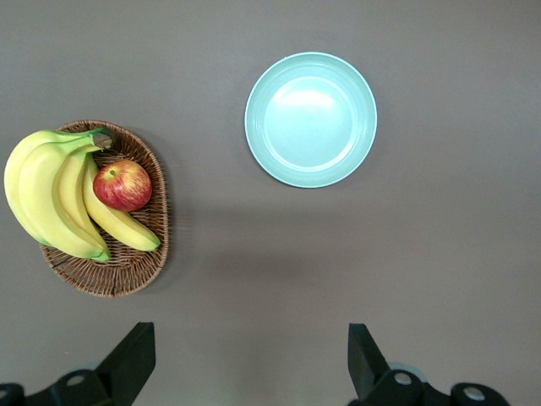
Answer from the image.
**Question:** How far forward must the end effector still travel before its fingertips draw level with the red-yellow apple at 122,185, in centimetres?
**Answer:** Something like 29.8 centimetres.

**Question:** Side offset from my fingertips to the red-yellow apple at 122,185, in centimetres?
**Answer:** 20.0 centimetres left, roughly.

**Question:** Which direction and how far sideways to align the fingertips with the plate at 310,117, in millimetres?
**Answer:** Something like 67 millimetres right.

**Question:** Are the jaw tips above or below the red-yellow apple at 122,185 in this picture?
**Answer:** The jaw tips appear below the red-yellow apple at 122,185 in the picture.

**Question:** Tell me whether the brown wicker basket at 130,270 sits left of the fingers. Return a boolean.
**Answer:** True

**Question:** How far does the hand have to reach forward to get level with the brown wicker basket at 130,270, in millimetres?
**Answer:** Around 373 millimetres to go.

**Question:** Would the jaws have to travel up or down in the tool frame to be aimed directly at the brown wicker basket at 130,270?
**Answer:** The gripper should go down.

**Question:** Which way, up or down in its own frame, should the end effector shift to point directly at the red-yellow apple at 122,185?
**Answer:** It's up.

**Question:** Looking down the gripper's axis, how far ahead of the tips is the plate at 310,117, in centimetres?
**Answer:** Around 35.6 centimetres forward.

